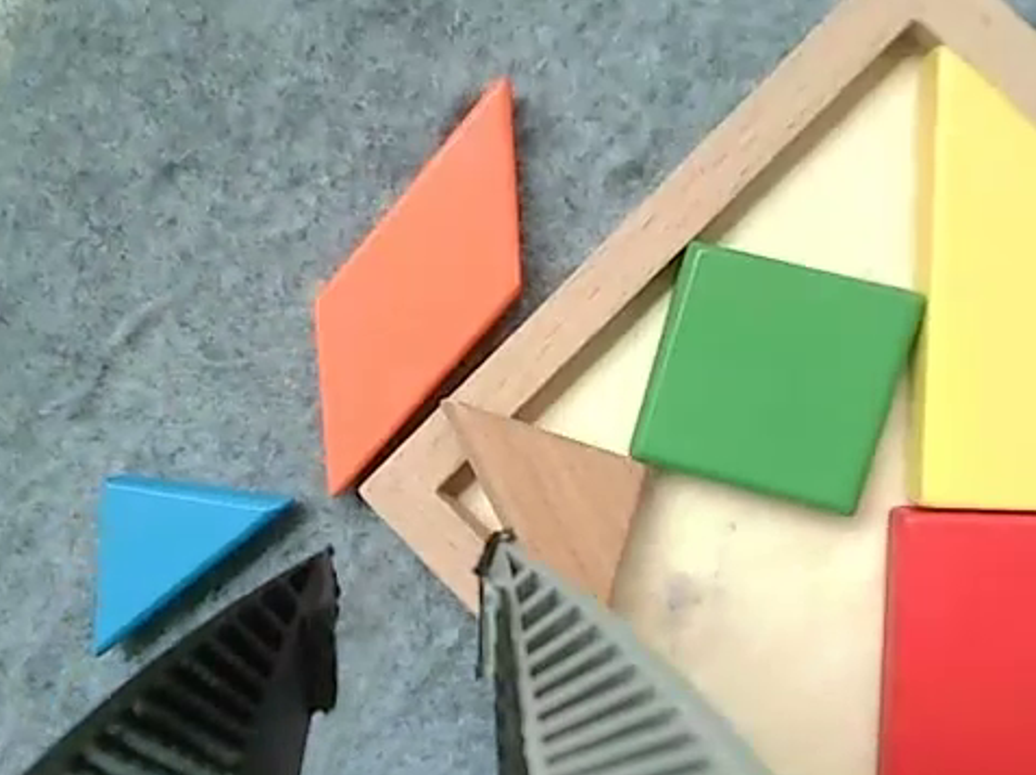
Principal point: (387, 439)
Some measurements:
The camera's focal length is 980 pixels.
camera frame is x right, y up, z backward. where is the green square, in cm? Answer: (6.1, 1.3, -15.2)
